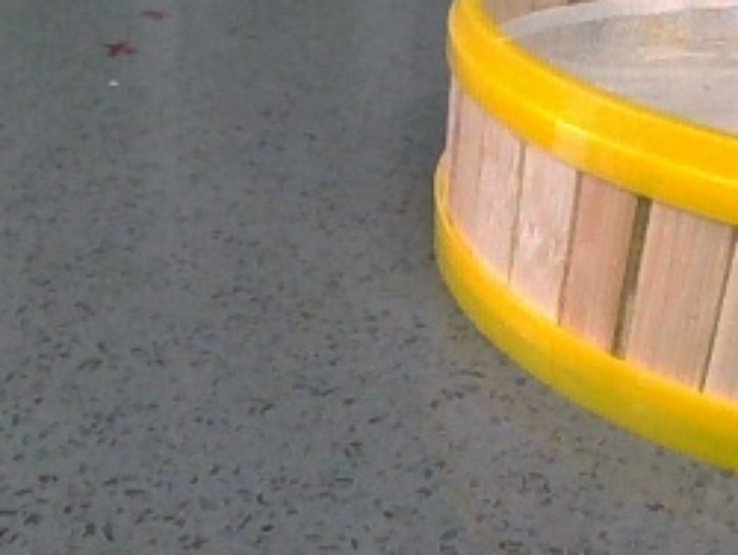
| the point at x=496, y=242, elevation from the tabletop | 2.5 cm. |
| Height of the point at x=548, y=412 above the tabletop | 0.0 cm. |
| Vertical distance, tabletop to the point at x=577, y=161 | 5.4 cm. |
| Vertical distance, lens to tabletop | 14.2 cm. |
